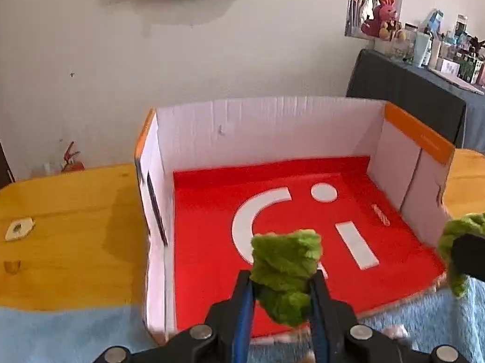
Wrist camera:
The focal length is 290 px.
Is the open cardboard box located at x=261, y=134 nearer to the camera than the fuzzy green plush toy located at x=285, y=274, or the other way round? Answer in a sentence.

Of the fuzzy green plush toy located at x=285, y=274 and the open cardboard box located at x=261, y=134, the shallower in depth is the fuzzy green plush toy.

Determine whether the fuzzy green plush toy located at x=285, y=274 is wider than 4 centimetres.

no

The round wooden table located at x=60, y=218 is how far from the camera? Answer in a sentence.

The distance between the lens and the round wooden table located at x=60, y=218 is 28.7 centimetres.

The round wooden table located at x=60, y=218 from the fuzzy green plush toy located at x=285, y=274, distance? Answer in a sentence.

The vector from the round wooden table located at x=60, y=218 to the fuzzy green plush toy located at x=285, y=274 has a length of 33.5 centimetres.

